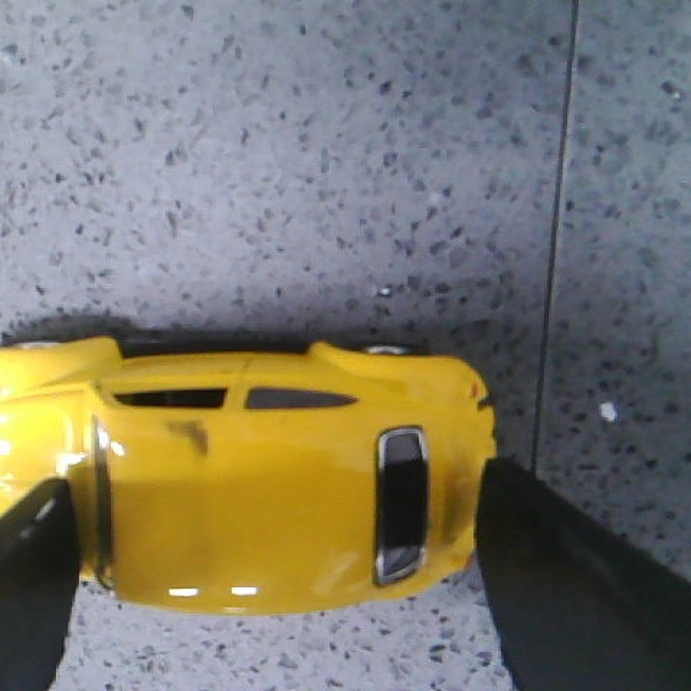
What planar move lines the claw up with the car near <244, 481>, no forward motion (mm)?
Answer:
7 millimeters to the left and 10 millimeters up, roughly.
